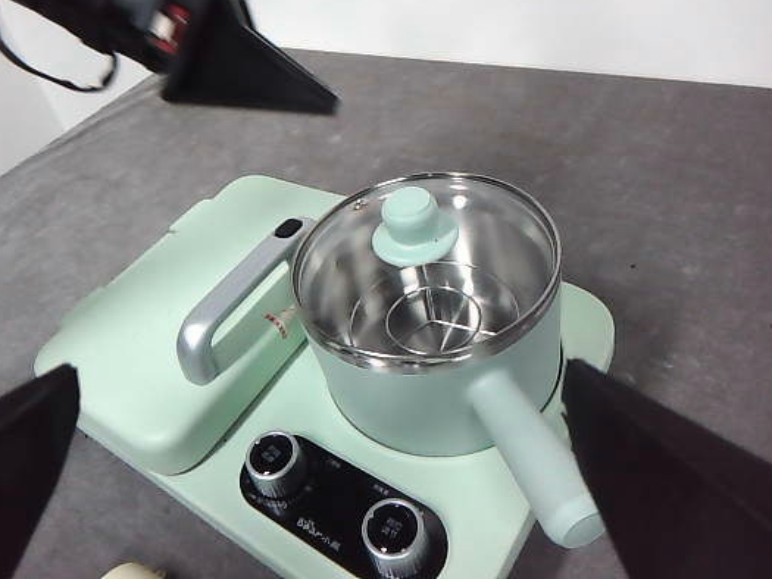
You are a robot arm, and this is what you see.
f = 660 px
the steamer near <443, 359> forward separation from the fingertips along the gripper's pointing direction = 18.2 centimeters
the steamer near <443, 359> lateral position vs fingertips = right by 6.1 centimeters
